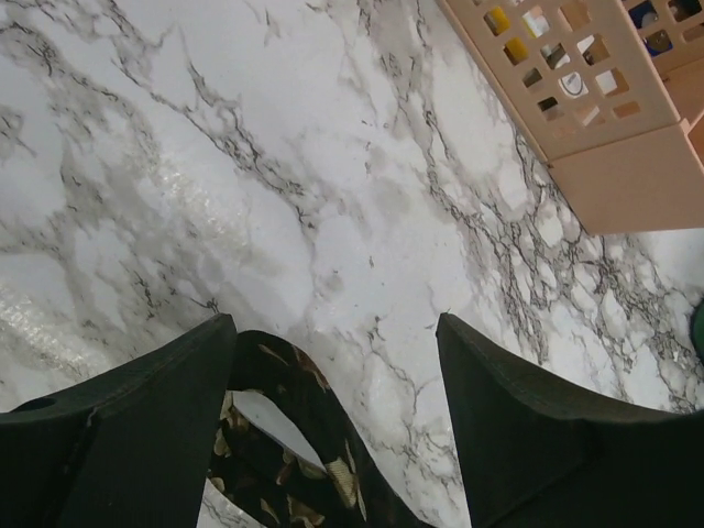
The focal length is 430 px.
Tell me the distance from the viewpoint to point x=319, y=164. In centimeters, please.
23.8 cm or so.
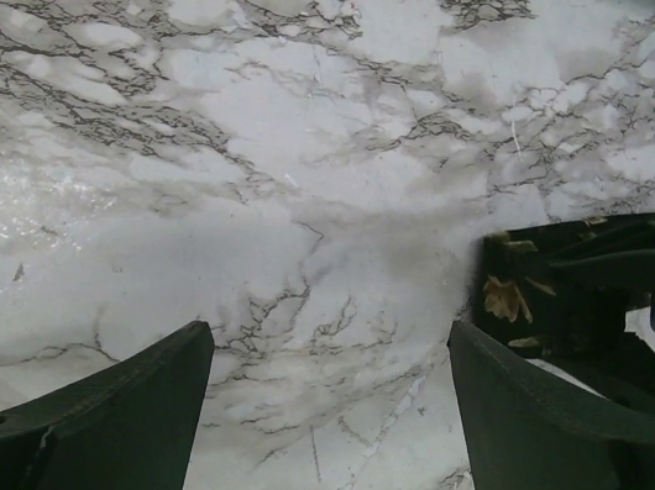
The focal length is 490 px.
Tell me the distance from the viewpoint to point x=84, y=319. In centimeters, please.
20.1 cm or so.
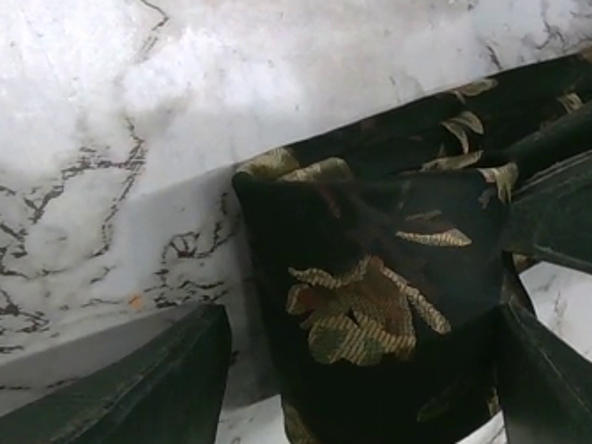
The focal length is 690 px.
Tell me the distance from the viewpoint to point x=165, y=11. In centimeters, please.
14.7 cm or so.
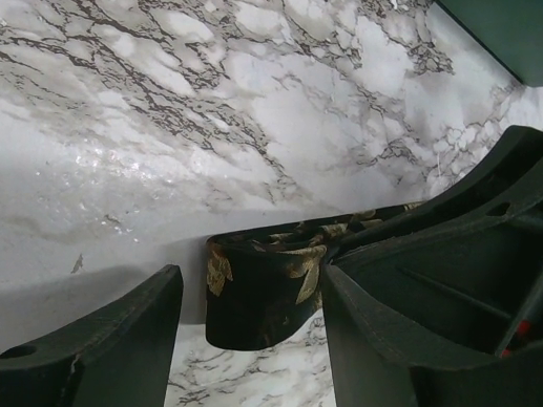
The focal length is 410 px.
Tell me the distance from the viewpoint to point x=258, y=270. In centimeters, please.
14.9 cm or so.
